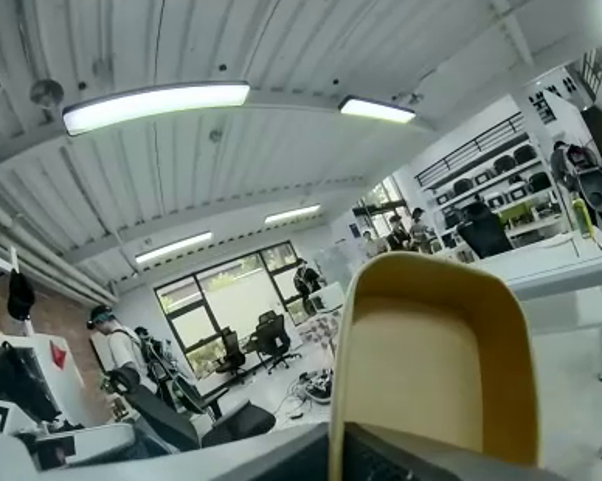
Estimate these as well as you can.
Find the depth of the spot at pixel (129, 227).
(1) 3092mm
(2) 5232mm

(1)

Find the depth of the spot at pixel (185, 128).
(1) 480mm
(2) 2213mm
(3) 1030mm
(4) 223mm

(2)

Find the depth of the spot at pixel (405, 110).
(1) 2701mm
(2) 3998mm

(1)

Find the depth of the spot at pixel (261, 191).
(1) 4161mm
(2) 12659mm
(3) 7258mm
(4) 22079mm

(1)

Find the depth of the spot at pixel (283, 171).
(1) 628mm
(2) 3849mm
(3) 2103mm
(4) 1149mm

(2)

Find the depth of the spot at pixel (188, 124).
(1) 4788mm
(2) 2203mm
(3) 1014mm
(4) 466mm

(2)

